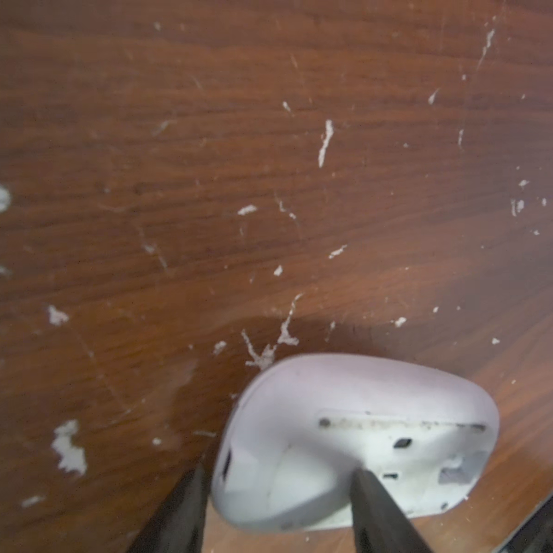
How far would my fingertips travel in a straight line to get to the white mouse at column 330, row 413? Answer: 1.0in
